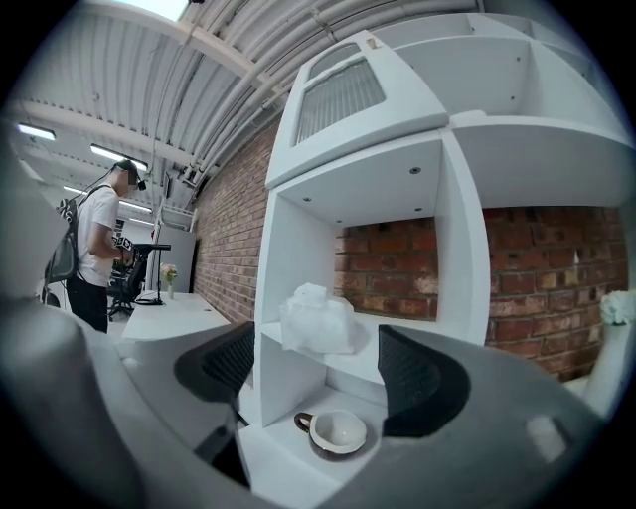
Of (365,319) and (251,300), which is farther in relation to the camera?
(251,300)

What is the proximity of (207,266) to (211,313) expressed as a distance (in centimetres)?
64.7

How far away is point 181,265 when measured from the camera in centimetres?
152.4

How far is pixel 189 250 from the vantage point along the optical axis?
1.62 metres

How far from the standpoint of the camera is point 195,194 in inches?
100.55

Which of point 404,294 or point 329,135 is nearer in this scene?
point 329,135

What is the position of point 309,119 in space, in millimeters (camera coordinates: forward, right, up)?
(236, -13, 257)

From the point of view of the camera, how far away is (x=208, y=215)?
1.70 m

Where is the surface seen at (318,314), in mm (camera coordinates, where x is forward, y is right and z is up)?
(152, 2, -67)

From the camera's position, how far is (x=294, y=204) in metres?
0.29

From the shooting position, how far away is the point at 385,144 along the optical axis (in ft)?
0.47

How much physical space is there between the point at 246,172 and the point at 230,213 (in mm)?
382

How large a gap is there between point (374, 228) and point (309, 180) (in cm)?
29.8

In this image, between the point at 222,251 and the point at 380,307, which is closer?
the point at 380,307

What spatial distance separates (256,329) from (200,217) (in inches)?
104.59

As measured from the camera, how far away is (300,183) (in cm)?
22.6

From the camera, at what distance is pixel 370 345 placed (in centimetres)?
16.9
